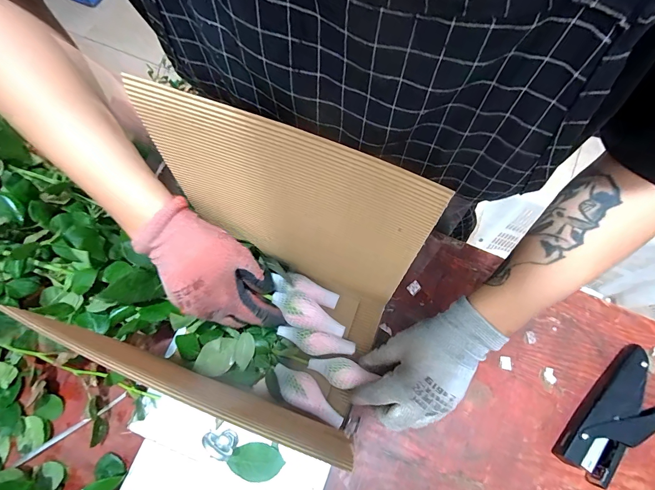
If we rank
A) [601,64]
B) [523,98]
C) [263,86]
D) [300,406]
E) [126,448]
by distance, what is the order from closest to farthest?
[601,64] → [523,98] → [263,86] → [300,406] → [126,448]

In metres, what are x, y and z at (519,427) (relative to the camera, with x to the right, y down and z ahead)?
(0.214, 0.204, 0.359)

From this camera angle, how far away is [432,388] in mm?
289

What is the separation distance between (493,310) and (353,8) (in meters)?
0.26

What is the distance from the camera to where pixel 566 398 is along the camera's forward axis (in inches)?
14.42

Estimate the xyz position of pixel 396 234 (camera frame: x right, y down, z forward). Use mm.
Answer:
(48, -7, 237)

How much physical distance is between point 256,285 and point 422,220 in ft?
0.64

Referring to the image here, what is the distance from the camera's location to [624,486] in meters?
0.34

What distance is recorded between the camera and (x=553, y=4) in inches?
5.07

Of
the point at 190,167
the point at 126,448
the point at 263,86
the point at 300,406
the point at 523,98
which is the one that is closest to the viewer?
the point at 523,98

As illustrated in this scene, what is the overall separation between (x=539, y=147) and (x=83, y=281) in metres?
0.42

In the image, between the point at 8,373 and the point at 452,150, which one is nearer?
the point at 452,150

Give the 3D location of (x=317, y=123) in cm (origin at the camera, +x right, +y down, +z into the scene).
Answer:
(-0.6, -7.6, 21.7)

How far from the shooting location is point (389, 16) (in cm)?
14.8

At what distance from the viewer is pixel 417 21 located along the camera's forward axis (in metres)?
0.15

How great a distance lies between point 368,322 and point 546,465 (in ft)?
0.80

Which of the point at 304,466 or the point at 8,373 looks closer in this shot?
the point at 304,466

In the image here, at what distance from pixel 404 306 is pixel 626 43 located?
32.4cm

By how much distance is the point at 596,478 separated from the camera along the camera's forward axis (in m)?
0.32

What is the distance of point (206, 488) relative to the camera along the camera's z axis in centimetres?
34.1

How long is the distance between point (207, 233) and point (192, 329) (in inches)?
4.96

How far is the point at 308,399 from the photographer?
1.083ft
